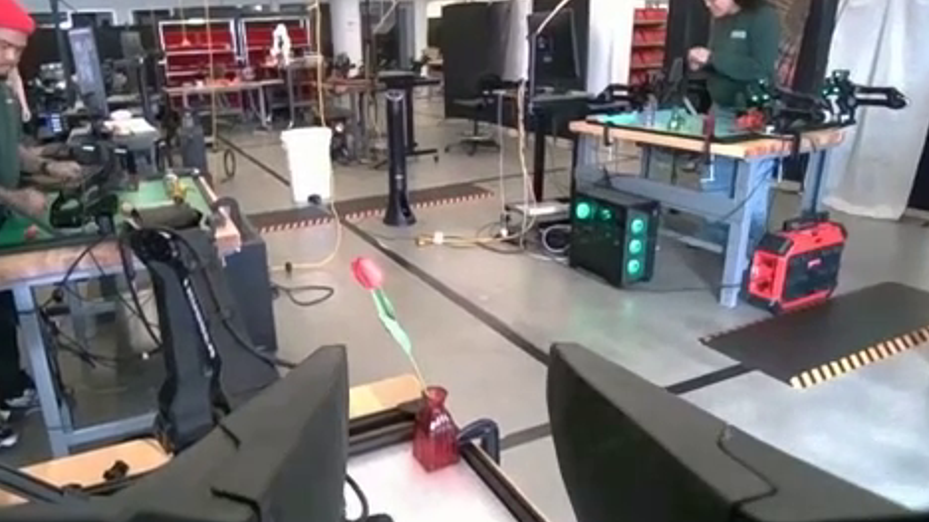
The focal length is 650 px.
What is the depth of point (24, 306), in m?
2.000
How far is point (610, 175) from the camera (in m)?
3.860
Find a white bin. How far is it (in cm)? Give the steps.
Location: (308, 141)
Endpoints: (305, 127), (307, 201)
Apparent span = sqrt((307 - 305)**2 + (201 - 127)**2) = 74 px
Actual span ~ 60.4 cm
Depth = focal length * actual span / apparent span = 650 * 60.4 / 74 = 530.5 cm
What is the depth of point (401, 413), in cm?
102.9
